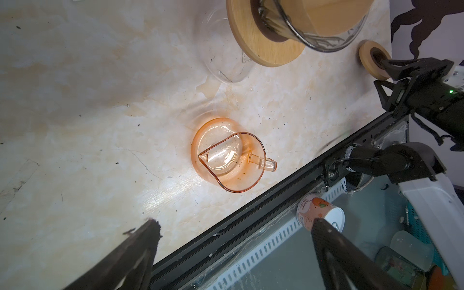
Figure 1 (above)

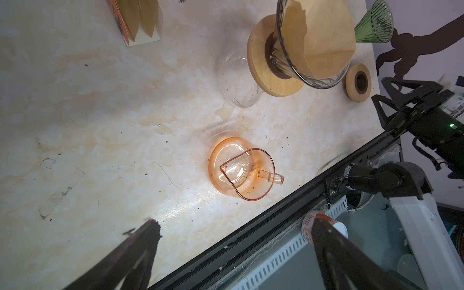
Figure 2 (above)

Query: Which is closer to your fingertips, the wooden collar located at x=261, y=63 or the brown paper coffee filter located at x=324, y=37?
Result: the wooden collar
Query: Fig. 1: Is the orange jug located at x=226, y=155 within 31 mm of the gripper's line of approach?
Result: no
